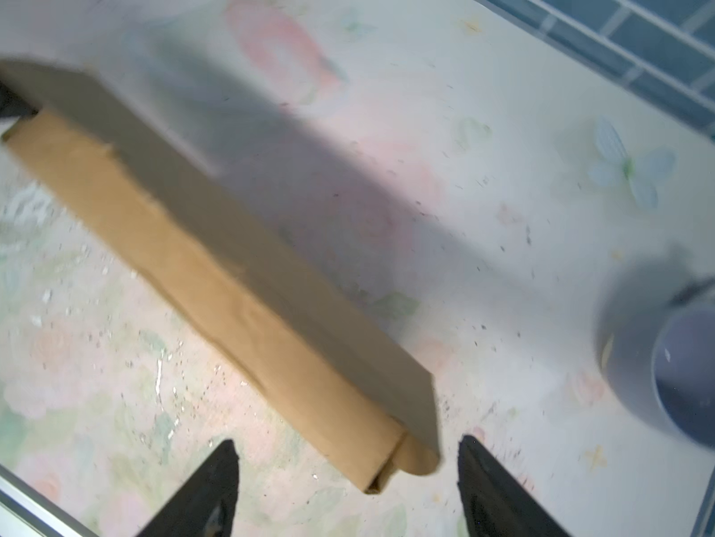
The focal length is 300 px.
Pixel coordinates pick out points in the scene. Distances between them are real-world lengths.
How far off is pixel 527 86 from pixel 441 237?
0.720 feet

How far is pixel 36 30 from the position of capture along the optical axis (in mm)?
358

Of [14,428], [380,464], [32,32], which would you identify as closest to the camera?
[380,464]

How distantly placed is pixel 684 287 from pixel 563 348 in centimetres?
16.6

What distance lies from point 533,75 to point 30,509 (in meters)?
0.71

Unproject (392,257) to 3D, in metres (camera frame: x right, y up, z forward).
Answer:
(0.039, 0.011, 0.346)

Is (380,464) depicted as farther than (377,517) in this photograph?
No

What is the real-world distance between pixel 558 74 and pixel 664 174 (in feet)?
0.56

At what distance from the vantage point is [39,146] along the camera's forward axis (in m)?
0.17

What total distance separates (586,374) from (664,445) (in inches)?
4.16

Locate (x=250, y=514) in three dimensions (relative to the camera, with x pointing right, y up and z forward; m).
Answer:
(-0.108, -0.230, 0.287)

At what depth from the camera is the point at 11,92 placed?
0.16 meters

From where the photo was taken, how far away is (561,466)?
1.058 feet

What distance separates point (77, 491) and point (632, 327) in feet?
1.87

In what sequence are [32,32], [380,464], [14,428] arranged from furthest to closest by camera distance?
1. [32,32]
2. [14,428]
3. [380,464]

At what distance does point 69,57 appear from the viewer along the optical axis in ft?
1.16

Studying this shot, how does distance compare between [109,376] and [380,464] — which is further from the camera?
[109,376]

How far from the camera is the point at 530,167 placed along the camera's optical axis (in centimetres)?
38.1

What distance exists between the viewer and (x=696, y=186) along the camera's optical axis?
0.40 m

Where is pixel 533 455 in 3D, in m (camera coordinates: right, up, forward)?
(0.185, -0.185, 0.322)

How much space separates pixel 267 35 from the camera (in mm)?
382

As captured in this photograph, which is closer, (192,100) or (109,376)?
(109,376)

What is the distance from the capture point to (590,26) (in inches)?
16.05
